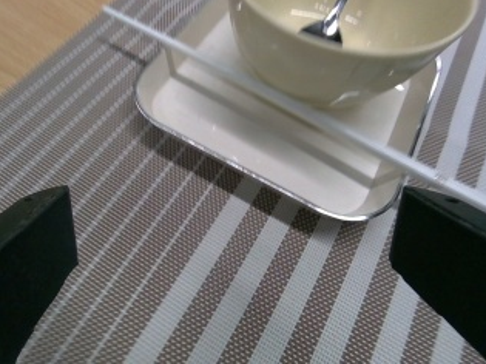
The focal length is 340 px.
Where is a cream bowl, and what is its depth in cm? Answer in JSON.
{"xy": [400, 28], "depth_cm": 19.5}
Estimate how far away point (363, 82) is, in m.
0.155
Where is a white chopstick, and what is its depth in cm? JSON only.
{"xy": [317, 117], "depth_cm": 18.3}
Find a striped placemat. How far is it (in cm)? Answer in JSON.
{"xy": [221, 276], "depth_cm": 16.0}
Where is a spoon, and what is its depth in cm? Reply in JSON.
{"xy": [323, 28], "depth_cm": 19.4}
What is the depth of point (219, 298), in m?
0.155
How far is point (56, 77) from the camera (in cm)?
21.2
